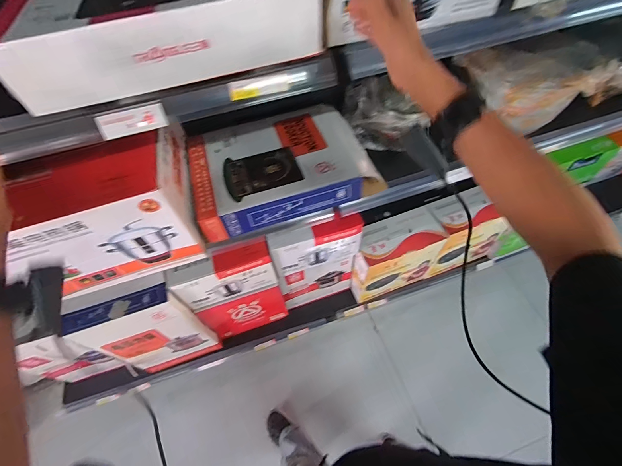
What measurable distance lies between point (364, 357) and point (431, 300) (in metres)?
0.439

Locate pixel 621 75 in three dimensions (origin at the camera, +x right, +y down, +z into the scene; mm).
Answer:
(988, -502, 999)

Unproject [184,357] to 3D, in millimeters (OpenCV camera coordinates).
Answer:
(-554, 544, 1373)

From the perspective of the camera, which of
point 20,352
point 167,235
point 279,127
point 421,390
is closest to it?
point 167,235

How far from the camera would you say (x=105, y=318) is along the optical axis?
95.8cm

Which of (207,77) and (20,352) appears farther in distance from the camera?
(20,352)

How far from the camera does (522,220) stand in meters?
0.331

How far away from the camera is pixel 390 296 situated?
1.583 m

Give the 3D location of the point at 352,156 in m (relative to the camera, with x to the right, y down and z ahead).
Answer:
(0.112, -0.208, 0.851)

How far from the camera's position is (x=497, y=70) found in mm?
836

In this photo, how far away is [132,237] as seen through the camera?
64.7cm

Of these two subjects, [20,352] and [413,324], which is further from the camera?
[413,324]

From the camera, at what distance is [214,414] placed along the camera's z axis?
1.484 metres

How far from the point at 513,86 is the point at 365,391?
138.2cm

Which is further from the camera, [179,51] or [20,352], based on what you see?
[20,352]

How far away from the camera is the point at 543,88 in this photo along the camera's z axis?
0.829 m

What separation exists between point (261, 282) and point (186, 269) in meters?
0.260

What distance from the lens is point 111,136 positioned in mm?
489

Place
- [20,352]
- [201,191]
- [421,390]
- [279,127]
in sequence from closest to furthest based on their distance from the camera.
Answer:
[201,191]
[279,127]
[20,352]
[421,390]

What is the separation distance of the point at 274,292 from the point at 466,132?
1051 mm

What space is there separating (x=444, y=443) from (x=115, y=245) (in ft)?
4.824

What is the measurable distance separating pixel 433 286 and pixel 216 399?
1173 mm

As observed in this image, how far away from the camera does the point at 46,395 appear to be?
1.347 meters
